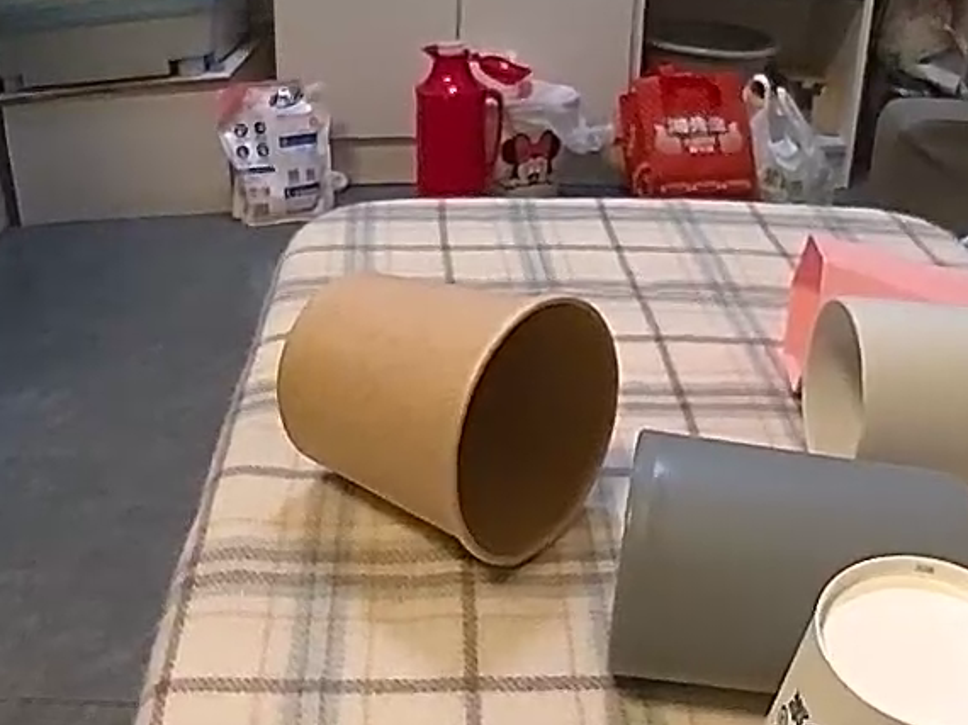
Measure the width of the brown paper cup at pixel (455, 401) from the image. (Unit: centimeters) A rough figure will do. Just about 7 cm.
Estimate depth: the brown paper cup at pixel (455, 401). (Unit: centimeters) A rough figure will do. Around 30 cm.
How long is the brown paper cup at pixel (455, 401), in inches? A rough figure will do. around 5 in
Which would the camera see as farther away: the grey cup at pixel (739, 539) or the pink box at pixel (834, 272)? The pink box is the farther one.
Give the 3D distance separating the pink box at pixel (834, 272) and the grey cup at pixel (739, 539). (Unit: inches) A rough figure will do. It comes to 7 in.
